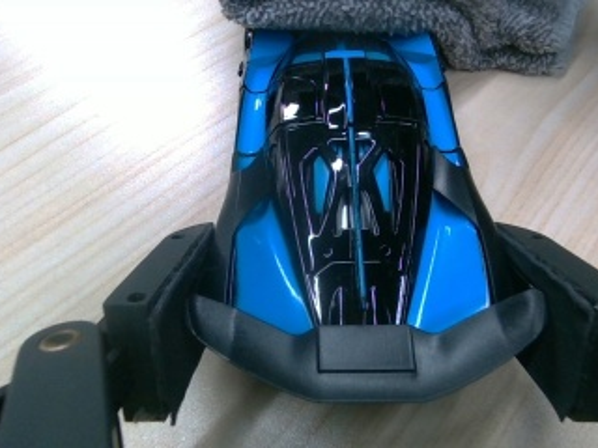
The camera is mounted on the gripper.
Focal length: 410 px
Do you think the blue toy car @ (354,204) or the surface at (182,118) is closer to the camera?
the blue toy car @ (354,204)
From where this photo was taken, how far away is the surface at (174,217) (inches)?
approx. 5.1in
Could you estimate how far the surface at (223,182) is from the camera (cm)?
approx. 13.6cm
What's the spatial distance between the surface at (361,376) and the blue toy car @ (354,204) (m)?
approx. 0.038m
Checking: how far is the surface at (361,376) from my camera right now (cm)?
approx. 7.1cm
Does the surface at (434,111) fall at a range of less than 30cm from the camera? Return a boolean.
true
